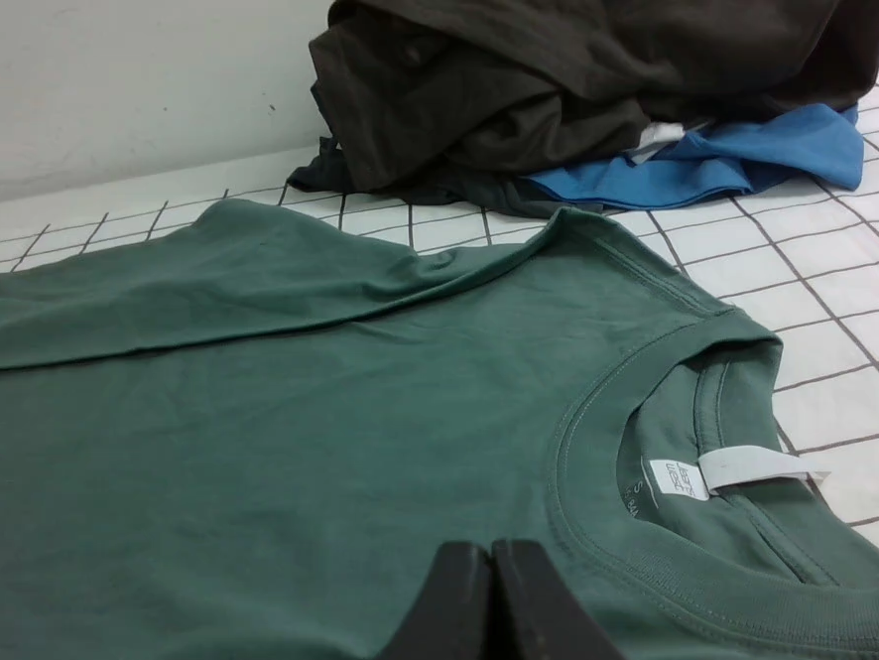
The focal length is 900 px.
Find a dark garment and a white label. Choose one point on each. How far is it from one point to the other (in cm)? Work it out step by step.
Dark garment: pixel (506, 85), depth ~ 56.3 cm
White label: pixel (678, 477), depth ~ 33.2 cm
Gap in the image plane ~ 22.4 cm
Depth gap = 56.3 - 33.2 = 23.1 cm
Distance = sqrt(gap in the image plane**2 + depth gap**2) = sqrt(22.4**2 + 23.1**2) = 32.2 cm
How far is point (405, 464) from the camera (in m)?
0.377
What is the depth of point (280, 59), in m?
0.747
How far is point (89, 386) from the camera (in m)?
0.483
